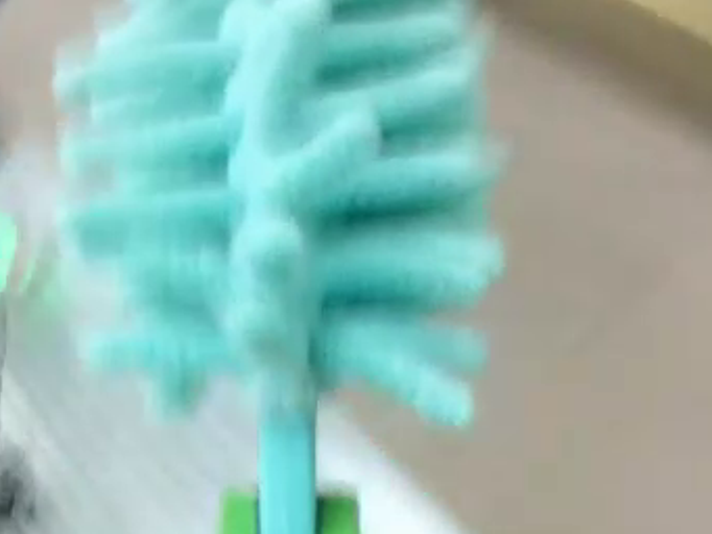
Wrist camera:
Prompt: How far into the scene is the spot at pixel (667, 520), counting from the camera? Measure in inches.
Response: 19.6in

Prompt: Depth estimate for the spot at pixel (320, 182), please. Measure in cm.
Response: 10.4cm

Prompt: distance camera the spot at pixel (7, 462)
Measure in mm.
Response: 865mm

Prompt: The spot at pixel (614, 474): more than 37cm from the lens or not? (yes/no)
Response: yes

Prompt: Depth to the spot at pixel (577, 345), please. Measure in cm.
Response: 56.6cm

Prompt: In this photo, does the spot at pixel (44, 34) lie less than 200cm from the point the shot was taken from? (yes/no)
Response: yes

